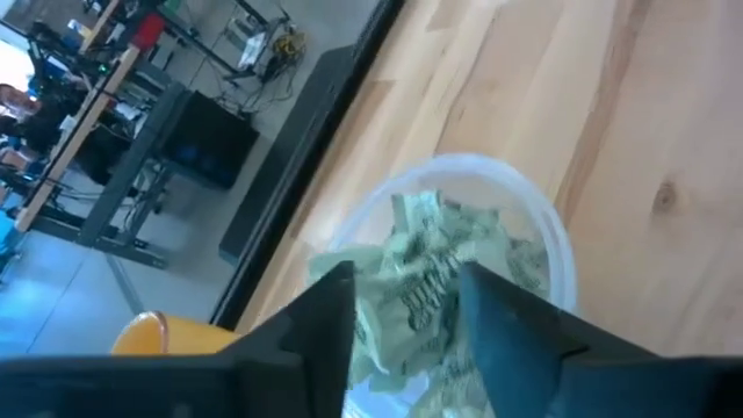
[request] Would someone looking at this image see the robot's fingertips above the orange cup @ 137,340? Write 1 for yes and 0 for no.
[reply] 1.
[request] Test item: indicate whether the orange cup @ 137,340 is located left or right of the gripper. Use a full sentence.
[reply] Aligning the TCP with the orange cup @ 137,340 requires a shift to the left.
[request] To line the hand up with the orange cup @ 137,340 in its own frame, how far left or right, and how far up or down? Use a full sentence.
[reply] To line the gripper up with the orange cup @ 137,340 in its own frame, it should move 16.0 cm to the left and 10.1 cm down.
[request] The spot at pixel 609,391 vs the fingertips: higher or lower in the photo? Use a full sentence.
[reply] The spot at pixel 609,391 is lower in the photo.
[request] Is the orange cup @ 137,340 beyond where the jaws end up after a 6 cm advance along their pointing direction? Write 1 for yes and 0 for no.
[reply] 1
